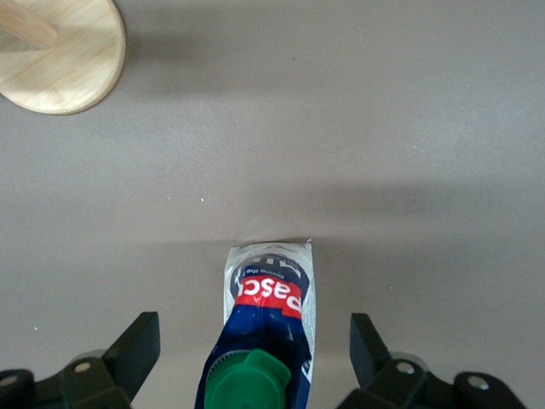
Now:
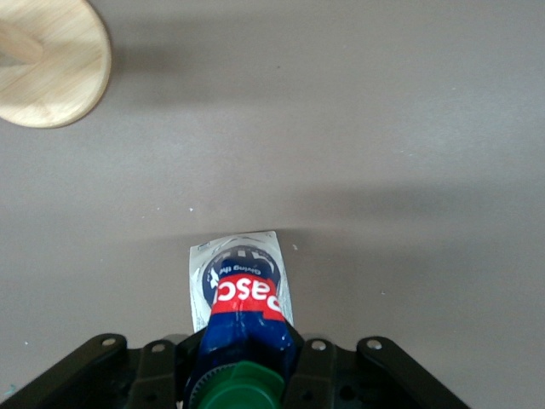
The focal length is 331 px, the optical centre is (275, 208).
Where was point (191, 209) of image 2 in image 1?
[202, 199]
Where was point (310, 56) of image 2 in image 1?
[325, 49]
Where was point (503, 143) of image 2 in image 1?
[516, 141]
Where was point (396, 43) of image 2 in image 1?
[412, 38]
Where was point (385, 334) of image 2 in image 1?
[391, 328]
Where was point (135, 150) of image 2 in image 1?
[148, 139]
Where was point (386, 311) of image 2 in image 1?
[393, 305]
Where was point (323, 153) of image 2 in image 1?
[335, 147]
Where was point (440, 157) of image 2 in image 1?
[452, 153]
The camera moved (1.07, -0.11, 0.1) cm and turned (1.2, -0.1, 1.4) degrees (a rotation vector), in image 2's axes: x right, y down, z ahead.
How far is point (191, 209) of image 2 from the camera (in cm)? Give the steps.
In image 1: (202, 199)
Lens distortion: small
Without the rotation = (202, 199) rotated by (-1.2, 0.1, -1.4) degrees = (203, 208)
Parallax in x = 203 - 191 = 12 px
Pixels from centre = 203 - 275 = -72 px
Depth = (focal length · move right - pixels from centre · move ahead) / parallax = (331 · 1.07 - (-72) · 0.1) / 12 = (354.17 - (-7.2)) / 12 = 361.37 / 12 = 30.1 cm
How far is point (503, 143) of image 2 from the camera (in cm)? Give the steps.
In image 1: (516, 141)
Lens distortion: small
Without the rotation = (516, 141) rotated by (-1.2, 0.1, -1.4) degrees = (514, 142)
Parallax in x = 514 - 503 = 11 px
Pixels from centre = 514 - 275 = 239 px
Depth = (focal length · move right - pixels from centre · move ahead) / parallax = (331 · 1.07 - 239 · 0.1) / 11 = (354.17 - 23.9) / 11 = 330.27 / 11 = 30.0 cm
